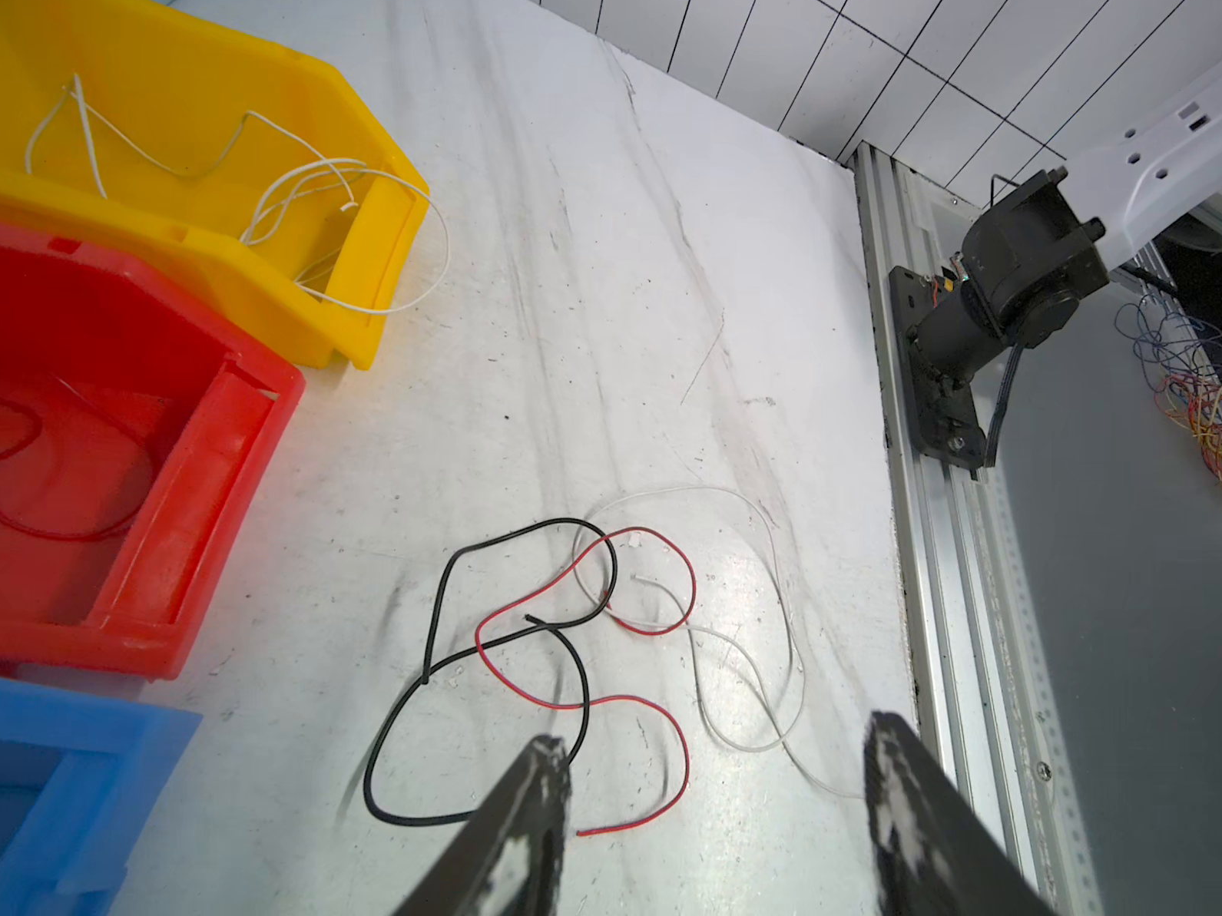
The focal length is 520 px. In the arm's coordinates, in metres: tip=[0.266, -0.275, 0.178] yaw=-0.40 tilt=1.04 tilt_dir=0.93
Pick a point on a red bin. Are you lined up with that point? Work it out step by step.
Red bin: at (105, 408)
Where the gripper would land if it went straight down: (551, 765)
Error right in the image ≈ -0.197 m
Error up in the image ≈ 0.119 m
Image right, in the arm's axes = (cos(yaw), sin(yaw)) = (cos(-0.40), sin(-0.40)) = (0.921, -0.389)
Image up, in the arm's axes = (-sin(yaw), cos(yaw)) = (0.389, 0.921)
Move = error right × image right + error up × image up = -0.197 × (0.921, -0.389) + 0.119 × (0.389, 0.921) = (-0.135, 0.186) m
New position = tip + move = (0.266, -0.275) + (-0.135, 0.186) = (0.131, -0.089) m
Length of the move = √((-0.135)² + 0.186²) = 0.230 m
Lined up (within 0.02 m)? 0.230 ≥ 0.02, so no
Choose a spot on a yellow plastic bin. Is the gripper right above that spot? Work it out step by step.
Yellow plastic bin: at (172, 76)
Where the gripper would land if it went straight down: (551, 765)
Error right in the image ≈ -0.207 m
Error up in the image ≈ 0.247 m
Image right, in the arm's axes = (cos(yaw), sin(yaw)) = (cos(-0.40), sin(-0.40)) = (0.921, -0.389)
Image up, in the arm's axes = (-sin(yaw), cos(yaw)) = (0.389, 0.921)
Move = error right × image right + error up × image up = -0.207 × (0.921, -0.389) + 0.247 × (0.389, 0.921) = (-0.095, 0.308) m
New position = tip + move = (0.266, -0.275) + (-0.095, 0.308) = (0.171, 0.033) m
Length of the move = √((-0.095)² + 0.308²) = 0.322 m
Lined up (within 0.02 m)? 0.322 ≥ 0.02, so no
